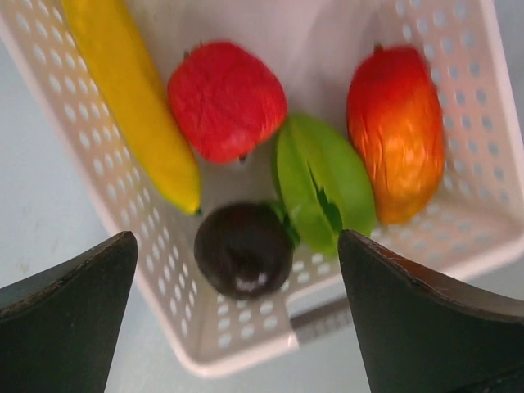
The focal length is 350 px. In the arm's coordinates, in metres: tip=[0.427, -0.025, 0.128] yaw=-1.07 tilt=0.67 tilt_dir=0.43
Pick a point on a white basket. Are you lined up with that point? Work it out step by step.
White basket: at (512, 204)
Going straight down, the gripper lands at: (230, 201)
Offset right in the picture ≈ 0.153 m
Offset up in the picture ≈ 0.005 m
Picture right, in the arm's axes = (cos(yaw), sin(yaw)) = (cos(-1.07), sin(-1.07)) = (0.480, -0.877)
Picture up, in the arm's axes = (-sin(yaw), cos(yaw)) = (0.877, 0.480)
Move = offset right × picture right + offset up × picture up = 0.153 × (0.480, -0.877) + 0.005 × (0.877, 0.480) = (0.078, -0.132) m
Goal = tip + move = (0.427, -0.025) + (0.078, -0.132) = (0.505, -0.157) m
Distance to move = √(0.078² + (-0.132)²) = 0.153 m
Lined up (within 0.02 m)? 0.153 ≥ 0.02, so no
